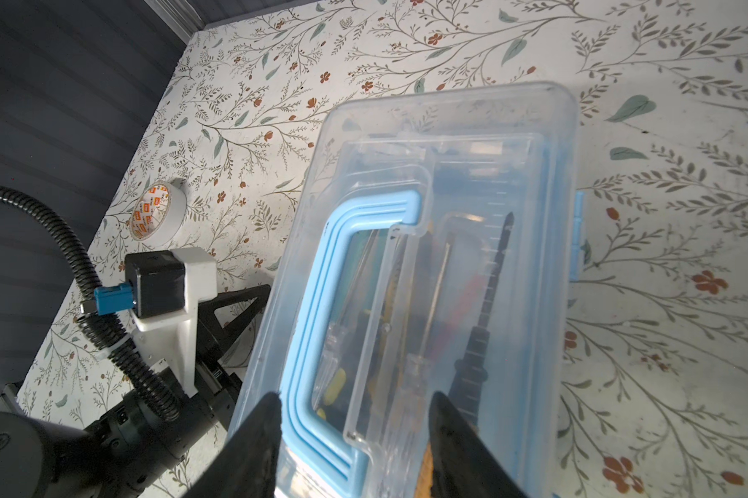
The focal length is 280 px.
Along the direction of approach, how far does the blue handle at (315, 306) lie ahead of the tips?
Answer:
5.9 centimeters
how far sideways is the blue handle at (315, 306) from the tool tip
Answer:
left: 1.9 centimeters
